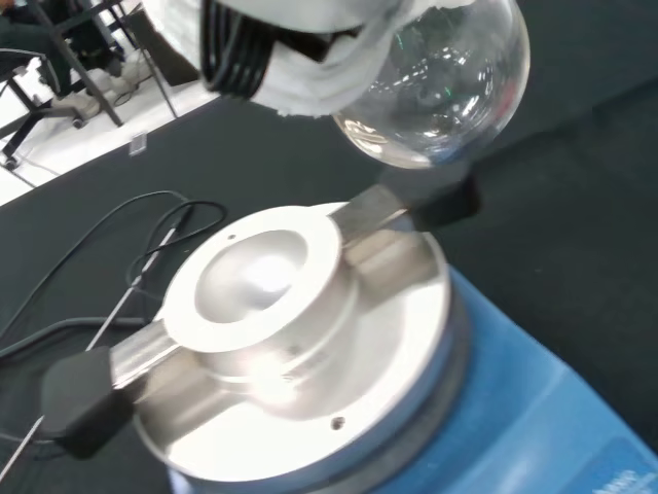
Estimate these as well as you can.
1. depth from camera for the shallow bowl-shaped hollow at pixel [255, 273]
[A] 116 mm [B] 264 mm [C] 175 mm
[B] 264 mm
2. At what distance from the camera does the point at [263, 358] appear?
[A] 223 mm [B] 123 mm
[A] 223 mm
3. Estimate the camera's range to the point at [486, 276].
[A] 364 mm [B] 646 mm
[A] 364 mm
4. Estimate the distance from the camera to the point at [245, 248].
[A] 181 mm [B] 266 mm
[B] 266 mm
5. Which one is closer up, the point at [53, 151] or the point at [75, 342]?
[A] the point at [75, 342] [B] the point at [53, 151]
[A] the point at [75, 342]
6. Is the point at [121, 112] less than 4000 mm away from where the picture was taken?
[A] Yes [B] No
[A] Yes
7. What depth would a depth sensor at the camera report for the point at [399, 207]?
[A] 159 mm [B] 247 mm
[B] 247 mm
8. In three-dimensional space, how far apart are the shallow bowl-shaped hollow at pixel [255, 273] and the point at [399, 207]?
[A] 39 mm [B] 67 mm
[B] 67 mm
